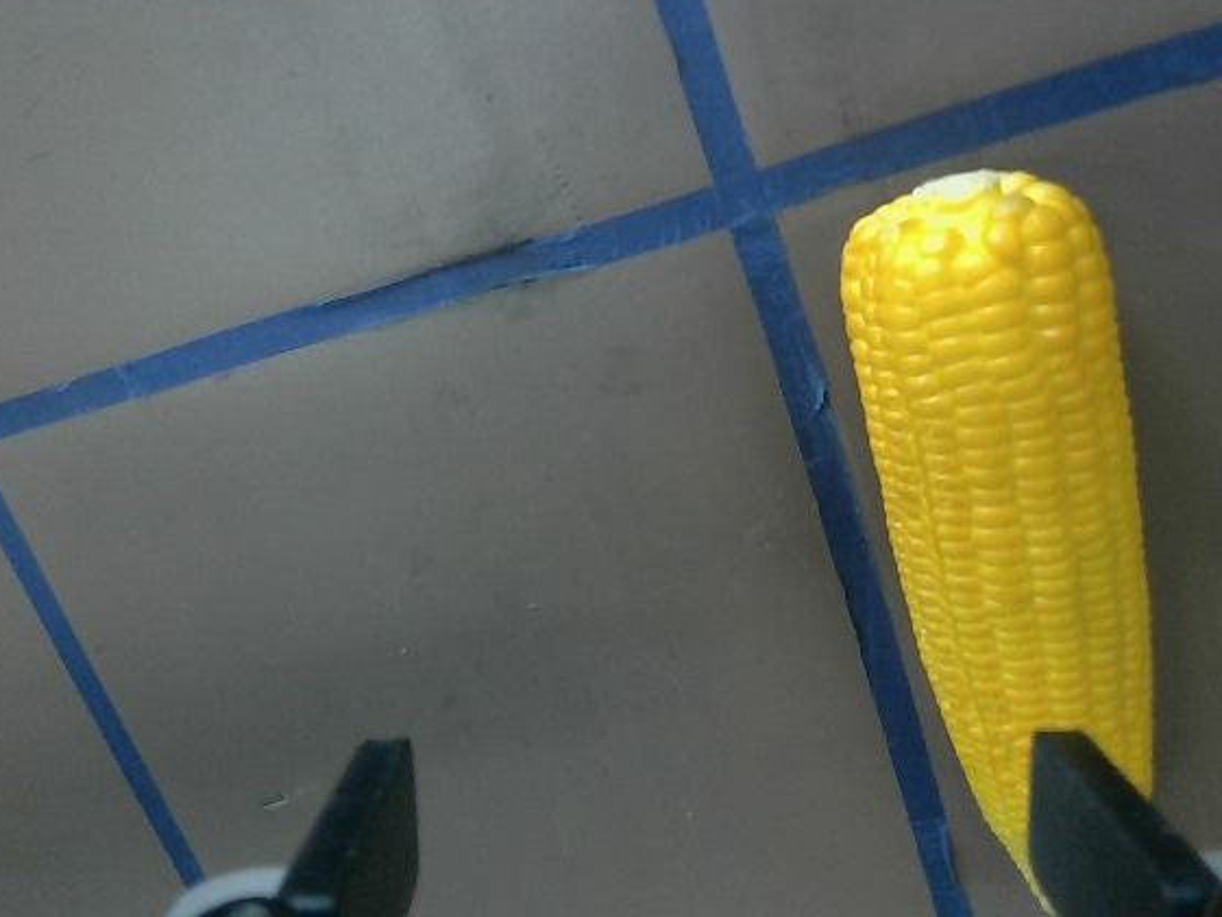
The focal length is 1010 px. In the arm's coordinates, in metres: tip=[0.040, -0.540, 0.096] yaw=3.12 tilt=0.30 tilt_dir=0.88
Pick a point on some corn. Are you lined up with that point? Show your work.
Corn: at (974, 279)
Where the gripper would land: (757, 502)
Error right in the picture ≈ 0.040 m
Error up in the picture ≈ 0.068 m
Picture right, in the arm's axes = (cos(yaw), sin(yaw)) = (cos(3.12), sin(3.12)) = (-1.000, 0.022)
Picture up, in the arm's axes = (-sin(yaw), cos(yaw)) = (-0.022, -1.000)
Move = error right · picture right + error up · picture up = 0.040 · (-1.000, 0.022) + 0.068 · (-0.022, -1.000) = (-0.041, -0.067) m
New position = tip + move = (0.040, -0.540) + (-0.041, -0.067) = (-0.001, -0.607) m
Length of the move = √((-0.041)² + (-0.067)²) = 0.079 m
Lined up (within 0.02 m)? 0.079 ≥ 0.02, so no
